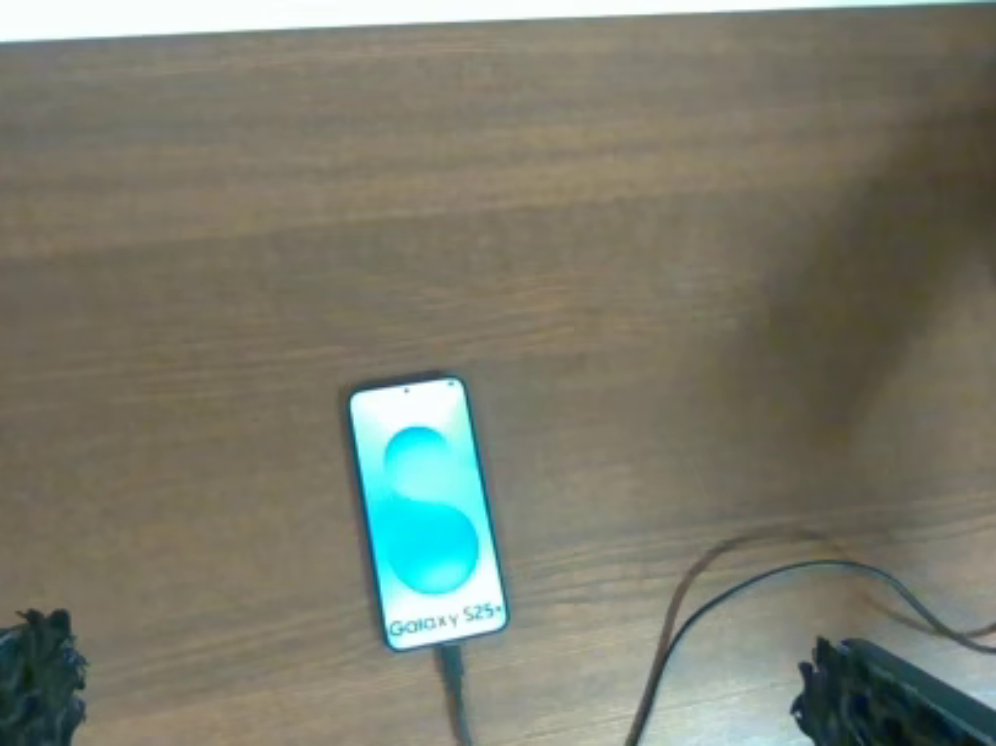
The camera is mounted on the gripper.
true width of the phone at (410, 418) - 75 mm
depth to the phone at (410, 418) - 497 mm
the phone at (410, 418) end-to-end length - 156 mm
